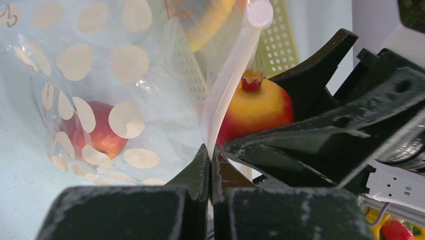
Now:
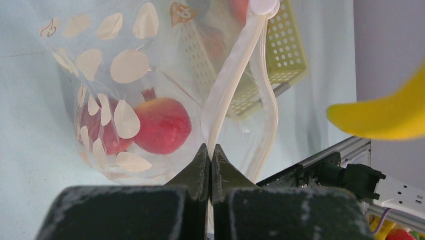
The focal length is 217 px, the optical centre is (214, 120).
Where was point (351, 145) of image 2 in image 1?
hidden
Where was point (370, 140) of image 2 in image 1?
hidden
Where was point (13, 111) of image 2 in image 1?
out of view
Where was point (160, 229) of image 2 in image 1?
on the gripper
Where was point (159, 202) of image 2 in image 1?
on the gripper
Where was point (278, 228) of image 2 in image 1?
on the gripper
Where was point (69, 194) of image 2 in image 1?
on the gripper
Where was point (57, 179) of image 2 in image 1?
[43, 183]
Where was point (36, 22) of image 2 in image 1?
out of view
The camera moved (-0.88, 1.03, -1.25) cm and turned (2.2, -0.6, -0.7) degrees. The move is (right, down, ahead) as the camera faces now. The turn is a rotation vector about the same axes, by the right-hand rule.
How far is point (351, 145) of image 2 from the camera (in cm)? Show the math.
In image 1: hidden, so can't triangulate
Depth ≈ 69.9 cm
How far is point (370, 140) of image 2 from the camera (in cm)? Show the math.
In image 1: hidden, so can't triangulate
Depth ≈ 76.5 cm
